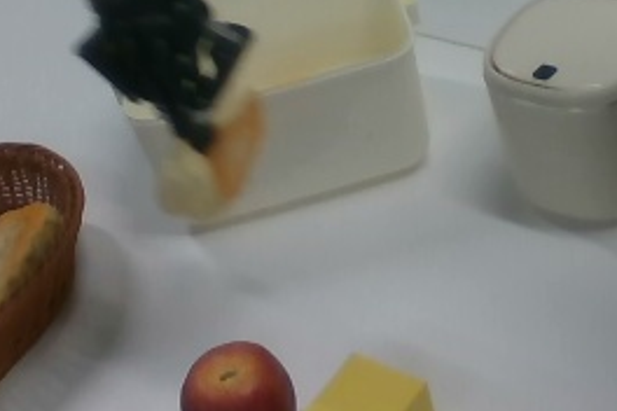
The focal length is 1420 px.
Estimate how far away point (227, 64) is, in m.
0.918
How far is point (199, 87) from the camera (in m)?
0.951
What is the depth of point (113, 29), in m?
0.940
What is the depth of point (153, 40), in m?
0.921
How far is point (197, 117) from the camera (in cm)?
96.5
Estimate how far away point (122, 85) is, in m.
0.966
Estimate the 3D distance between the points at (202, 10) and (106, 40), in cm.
8.1
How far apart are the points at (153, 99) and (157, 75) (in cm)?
2.1
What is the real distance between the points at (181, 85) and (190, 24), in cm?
4.9
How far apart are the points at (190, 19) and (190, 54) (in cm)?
3.0
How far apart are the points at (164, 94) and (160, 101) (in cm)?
0.8
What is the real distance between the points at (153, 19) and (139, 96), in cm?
7.1
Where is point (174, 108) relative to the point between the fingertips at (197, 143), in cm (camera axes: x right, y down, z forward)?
-1.3, -2.6, -2.2
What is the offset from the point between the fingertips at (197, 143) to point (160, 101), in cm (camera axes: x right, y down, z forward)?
-2.2, -3.1, -2.9
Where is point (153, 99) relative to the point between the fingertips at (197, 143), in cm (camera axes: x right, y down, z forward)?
-2.7, -3.3, -2.7
